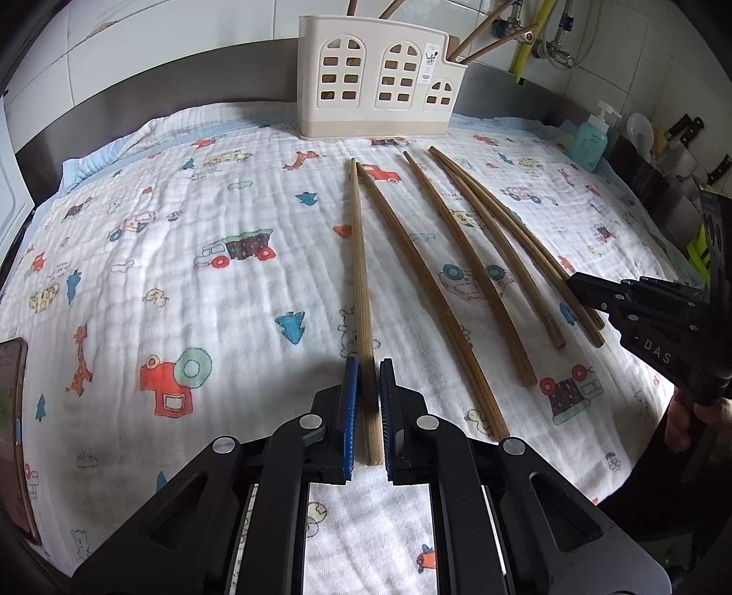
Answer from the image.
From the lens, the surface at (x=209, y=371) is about 11.6 cm away.
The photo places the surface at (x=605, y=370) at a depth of 14.0 cm.
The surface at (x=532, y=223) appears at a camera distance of 22.5 cm.
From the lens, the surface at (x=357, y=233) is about 17.9 cm away.
